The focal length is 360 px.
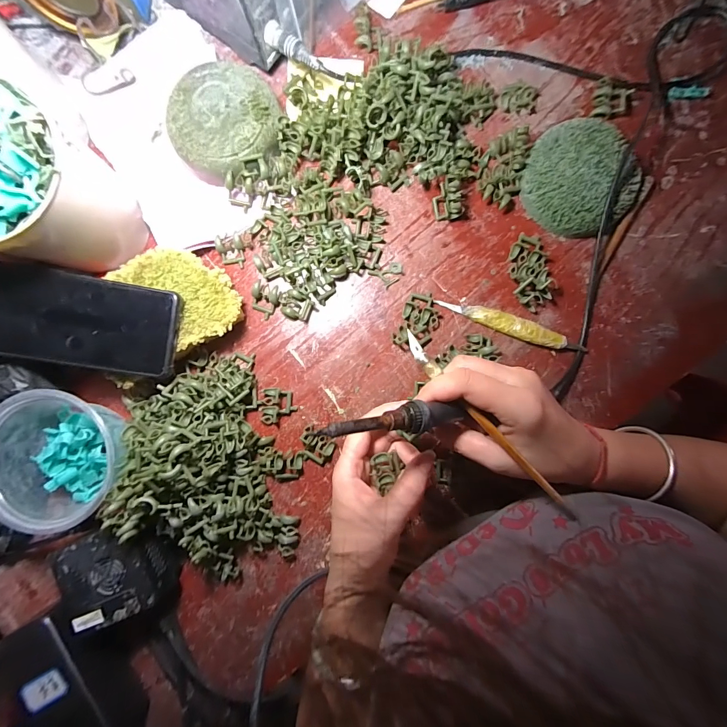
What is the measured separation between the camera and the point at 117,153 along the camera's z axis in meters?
0.36

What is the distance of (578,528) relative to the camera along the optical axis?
241mm

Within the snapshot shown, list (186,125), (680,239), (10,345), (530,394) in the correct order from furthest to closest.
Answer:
1. (680,239)
2. (186,125)
3. (10,345)
4. (530,394)

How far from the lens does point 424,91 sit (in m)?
0.33

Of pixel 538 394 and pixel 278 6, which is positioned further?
pixel 278 6

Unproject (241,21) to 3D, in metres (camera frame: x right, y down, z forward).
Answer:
(-0.104, -0.291, 0.304)

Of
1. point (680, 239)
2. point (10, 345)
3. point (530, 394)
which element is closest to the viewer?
point (530, 394)

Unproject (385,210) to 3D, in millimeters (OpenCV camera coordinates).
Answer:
(22, -154, 358)

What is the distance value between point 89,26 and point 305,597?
0.57 meters

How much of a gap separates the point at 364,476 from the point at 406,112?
0.33 meters

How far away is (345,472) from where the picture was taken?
0.28m

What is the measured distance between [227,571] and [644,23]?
26.84 inches

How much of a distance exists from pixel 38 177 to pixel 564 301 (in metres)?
0.44

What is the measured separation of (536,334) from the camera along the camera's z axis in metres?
0.34

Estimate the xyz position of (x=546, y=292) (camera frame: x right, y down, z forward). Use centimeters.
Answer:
(17.5, -6.8, 34.2)

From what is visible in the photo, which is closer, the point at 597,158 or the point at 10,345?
the point at 10,345

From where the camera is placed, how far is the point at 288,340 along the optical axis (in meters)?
0.36

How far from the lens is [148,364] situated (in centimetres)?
30.7

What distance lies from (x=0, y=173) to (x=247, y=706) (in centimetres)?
48.8

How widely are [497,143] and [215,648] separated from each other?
1.850 feet

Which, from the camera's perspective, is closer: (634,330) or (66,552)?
(66,552)

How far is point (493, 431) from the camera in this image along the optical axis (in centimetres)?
25.2

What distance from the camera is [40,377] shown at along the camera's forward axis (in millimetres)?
324
